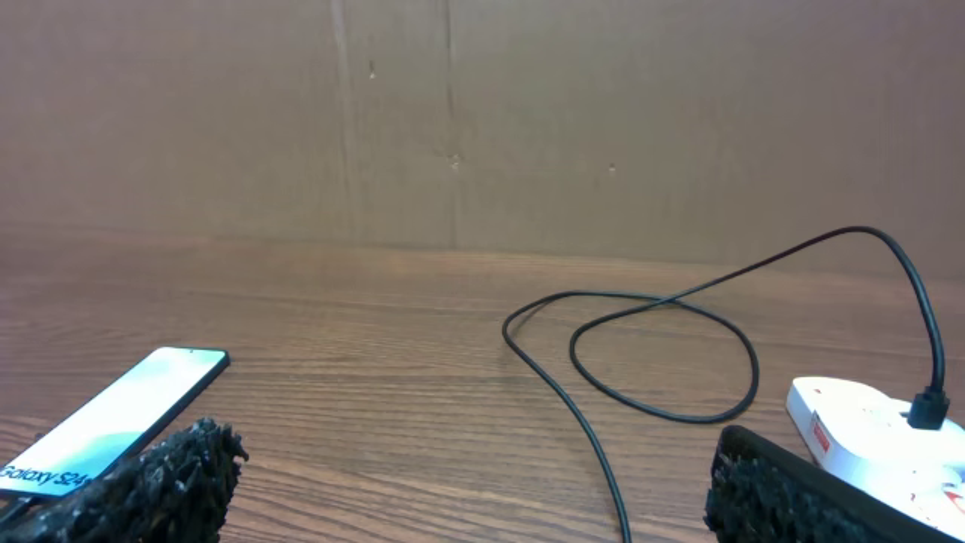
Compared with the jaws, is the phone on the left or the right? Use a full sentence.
Aligning the TCP with the phone requires a shift to the left.

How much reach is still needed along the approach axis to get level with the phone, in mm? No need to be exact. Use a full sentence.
For the fingertips to be even with the phone, the arm must advance 208 millimetres.

